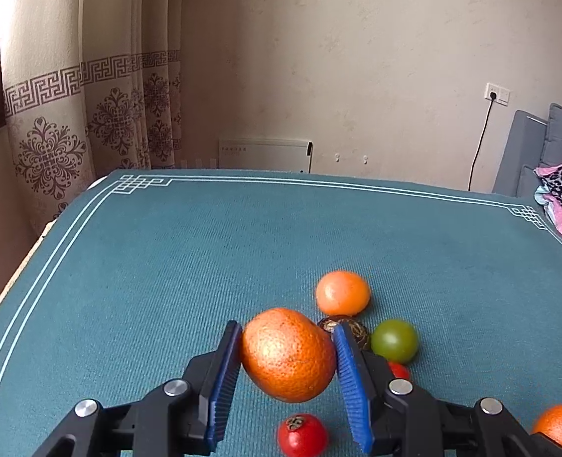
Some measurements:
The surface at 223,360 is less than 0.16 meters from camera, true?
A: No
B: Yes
B: Yes
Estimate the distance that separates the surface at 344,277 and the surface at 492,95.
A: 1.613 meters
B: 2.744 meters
A: 1.613 meters
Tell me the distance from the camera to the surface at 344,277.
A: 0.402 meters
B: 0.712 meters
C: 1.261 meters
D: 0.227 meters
D: 0.227 meters
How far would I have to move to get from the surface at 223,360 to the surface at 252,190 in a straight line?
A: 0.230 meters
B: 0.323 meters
B: 0.323 meters
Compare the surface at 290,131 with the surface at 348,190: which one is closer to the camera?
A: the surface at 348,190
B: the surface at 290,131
A: the surface at 348,190
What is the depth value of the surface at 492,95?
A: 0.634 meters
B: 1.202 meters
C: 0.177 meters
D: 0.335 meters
B: 1.202 meters
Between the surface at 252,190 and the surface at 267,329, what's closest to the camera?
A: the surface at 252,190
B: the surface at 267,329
B: the surface at 267,329
